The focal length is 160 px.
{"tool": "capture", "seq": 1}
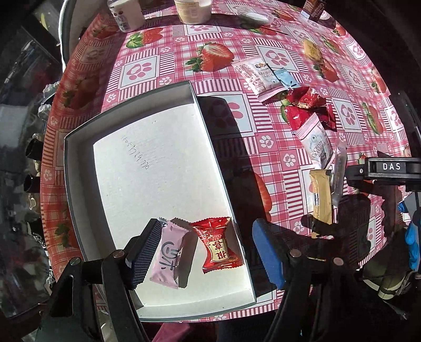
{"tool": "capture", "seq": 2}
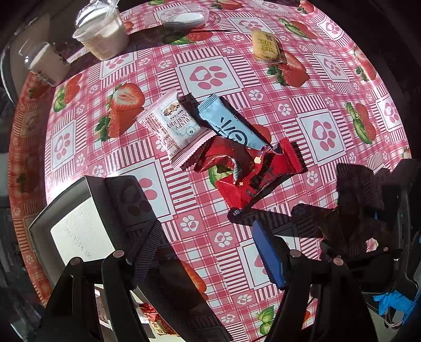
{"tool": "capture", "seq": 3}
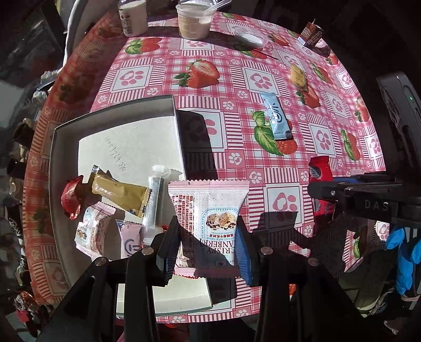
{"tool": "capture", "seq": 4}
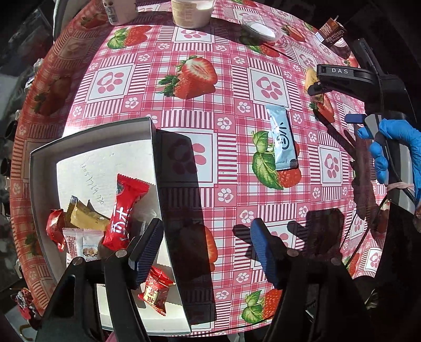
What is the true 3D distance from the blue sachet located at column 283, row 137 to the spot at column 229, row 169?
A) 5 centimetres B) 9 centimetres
B
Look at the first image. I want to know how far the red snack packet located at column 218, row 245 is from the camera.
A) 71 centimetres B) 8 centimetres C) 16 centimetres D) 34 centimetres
C
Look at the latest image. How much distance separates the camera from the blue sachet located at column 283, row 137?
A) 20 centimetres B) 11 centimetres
A
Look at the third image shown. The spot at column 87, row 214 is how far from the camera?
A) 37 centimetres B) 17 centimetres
B
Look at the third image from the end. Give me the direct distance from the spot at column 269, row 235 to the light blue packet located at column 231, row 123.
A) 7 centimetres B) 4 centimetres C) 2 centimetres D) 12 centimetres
D
